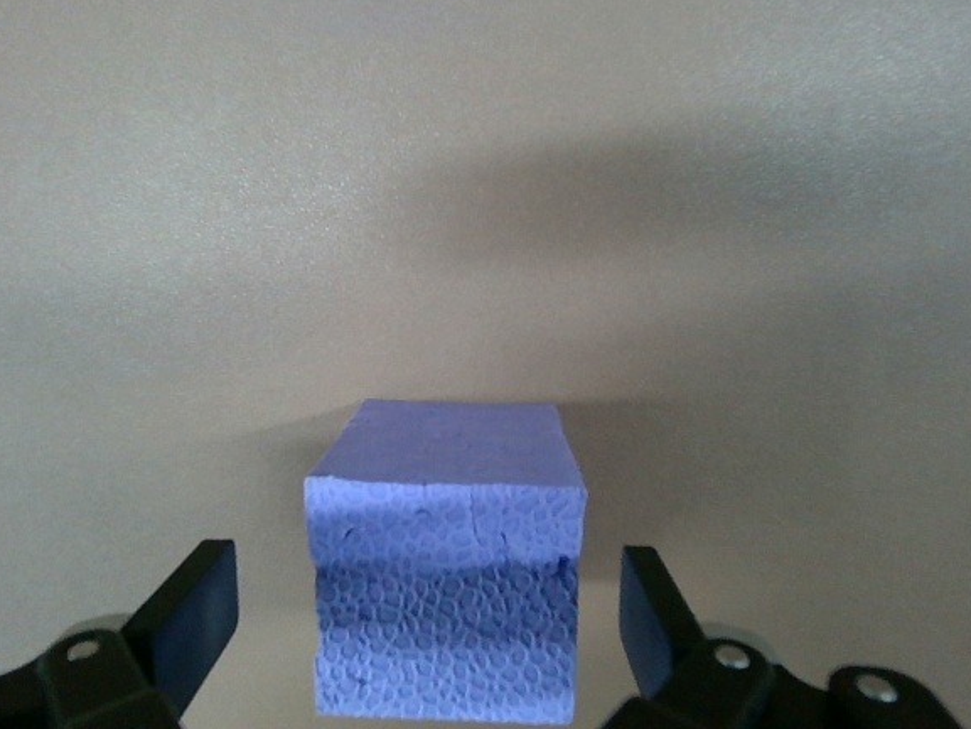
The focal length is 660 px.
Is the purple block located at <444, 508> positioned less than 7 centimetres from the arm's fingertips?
Yes
